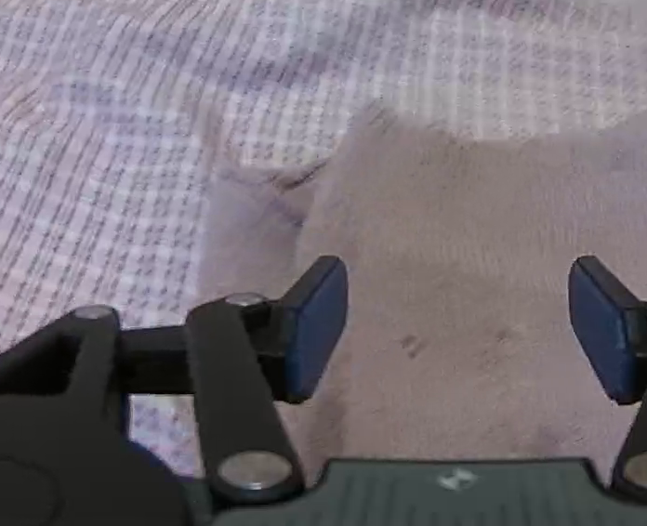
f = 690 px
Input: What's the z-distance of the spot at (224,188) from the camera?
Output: About 29.4 cm.
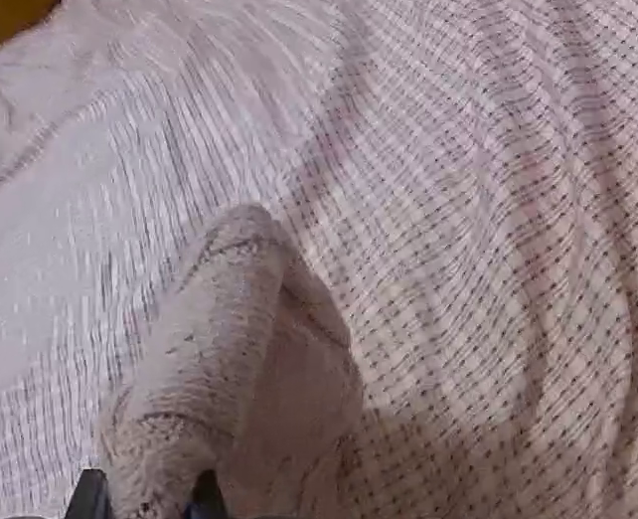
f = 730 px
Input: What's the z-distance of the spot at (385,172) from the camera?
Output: About 36.3 cm.
